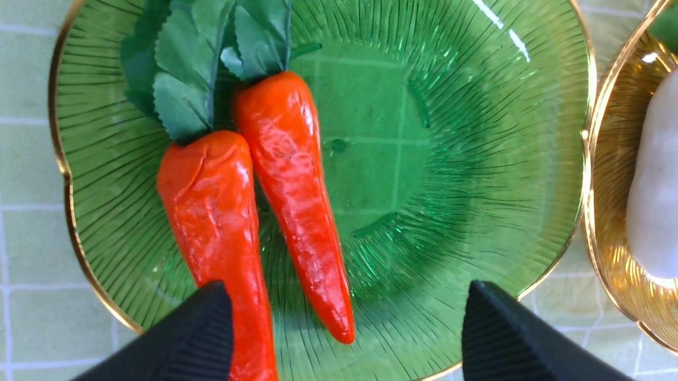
Question: Need to know the nearer one: the spot at column 654, row 288 or the spot at column 145, row 277.
Answer: the spot at column 145, row 277

Question: Point to any carrots.
Answer: column 212, row 211

Question: From this vantage point, how far off is the spot at column 188, row 26?
Answer: 174mm

